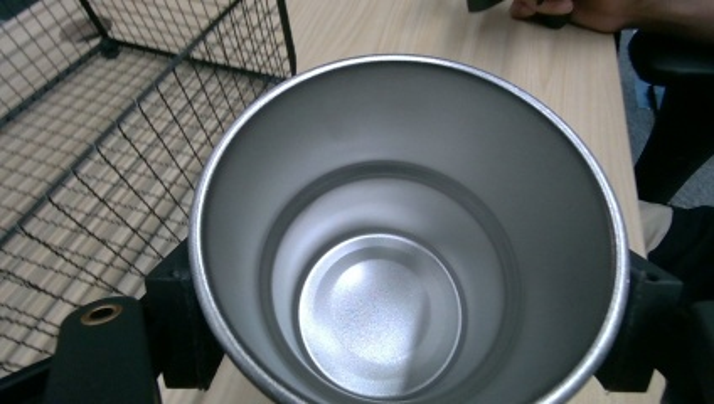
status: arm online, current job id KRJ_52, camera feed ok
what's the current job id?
the current job id is KRJ_52.
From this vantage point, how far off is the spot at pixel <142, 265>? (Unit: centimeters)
22.7
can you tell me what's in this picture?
a view down into an empty shiny metal cup between the gripper's black jaws, with a black wire basket on a wood-look table and part of a person in the background.
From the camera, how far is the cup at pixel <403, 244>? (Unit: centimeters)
10.5
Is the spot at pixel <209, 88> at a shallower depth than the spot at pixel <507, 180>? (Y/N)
N
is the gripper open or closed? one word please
open
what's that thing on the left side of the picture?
it's a black wire mesh basket.
